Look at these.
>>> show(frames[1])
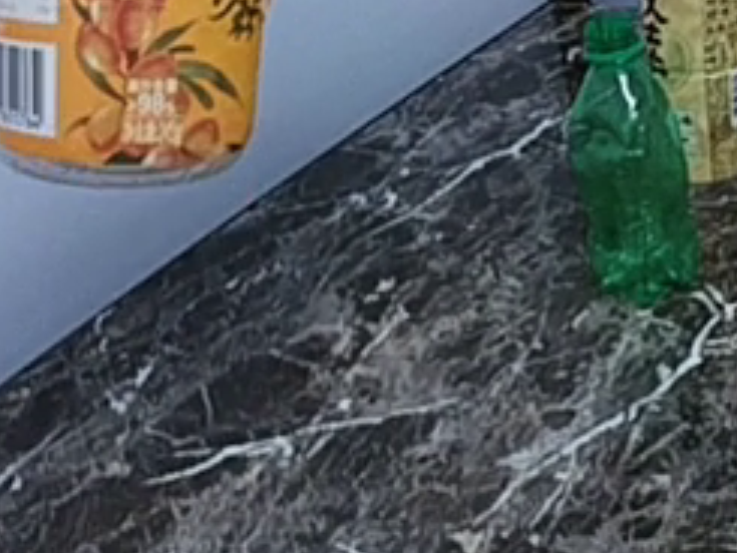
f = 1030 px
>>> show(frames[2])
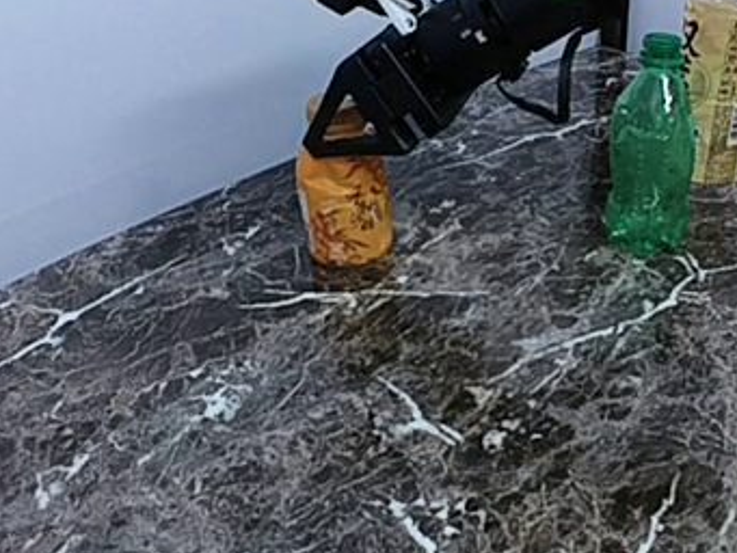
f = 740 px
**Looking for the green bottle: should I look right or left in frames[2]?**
right

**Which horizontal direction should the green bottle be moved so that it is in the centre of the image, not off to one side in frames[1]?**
left

